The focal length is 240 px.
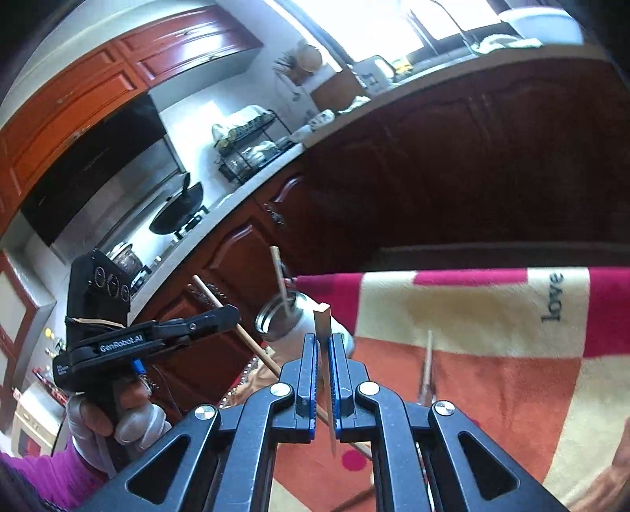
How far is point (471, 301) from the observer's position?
24.7cm

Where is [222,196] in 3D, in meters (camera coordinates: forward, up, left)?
(1.335, 0.506, 0.573)

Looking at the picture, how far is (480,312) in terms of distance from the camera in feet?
0.77

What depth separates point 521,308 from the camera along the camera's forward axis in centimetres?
19.3

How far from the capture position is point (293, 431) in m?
0.07

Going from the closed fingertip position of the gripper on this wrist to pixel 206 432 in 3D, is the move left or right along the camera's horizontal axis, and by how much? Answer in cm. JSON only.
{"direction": "left", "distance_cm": 3.4}

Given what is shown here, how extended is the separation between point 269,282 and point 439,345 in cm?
79.4

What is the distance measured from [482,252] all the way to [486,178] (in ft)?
1.19

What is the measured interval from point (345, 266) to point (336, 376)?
3.828ft

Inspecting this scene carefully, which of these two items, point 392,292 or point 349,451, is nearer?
point 349,451

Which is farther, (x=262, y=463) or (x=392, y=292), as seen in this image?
(x=392, y=292)

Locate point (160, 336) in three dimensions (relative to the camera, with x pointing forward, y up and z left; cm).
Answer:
(13.6, -3.8, 10.6)

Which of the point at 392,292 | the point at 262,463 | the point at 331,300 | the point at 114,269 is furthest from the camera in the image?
the point at 331,300

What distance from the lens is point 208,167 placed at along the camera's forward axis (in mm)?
1253

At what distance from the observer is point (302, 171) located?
1.05 m

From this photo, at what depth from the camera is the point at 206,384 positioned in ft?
2.67

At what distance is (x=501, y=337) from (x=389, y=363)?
15.3 cm

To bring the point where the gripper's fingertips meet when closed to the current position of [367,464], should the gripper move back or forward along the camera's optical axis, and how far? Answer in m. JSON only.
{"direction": "forward", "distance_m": 0.089}

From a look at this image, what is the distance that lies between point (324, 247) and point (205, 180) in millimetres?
834

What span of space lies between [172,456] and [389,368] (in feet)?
0.98

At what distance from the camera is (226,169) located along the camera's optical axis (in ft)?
4.24

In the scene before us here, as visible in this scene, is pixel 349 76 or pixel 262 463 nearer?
pixel 262 463

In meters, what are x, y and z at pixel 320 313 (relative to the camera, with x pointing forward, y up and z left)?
(0.119, -0.016, -0.002)

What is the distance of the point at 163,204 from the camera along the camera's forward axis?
43.67 inches

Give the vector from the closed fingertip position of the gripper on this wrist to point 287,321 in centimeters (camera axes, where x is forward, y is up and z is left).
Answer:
(18.1, -1.7, 4.0)

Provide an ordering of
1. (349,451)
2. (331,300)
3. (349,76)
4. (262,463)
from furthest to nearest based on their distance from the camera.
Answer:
(349,76)
(331,300)
(349,451)
(262,463)

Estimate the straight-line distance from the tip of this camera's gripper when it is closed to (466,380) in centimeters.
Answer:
20.6
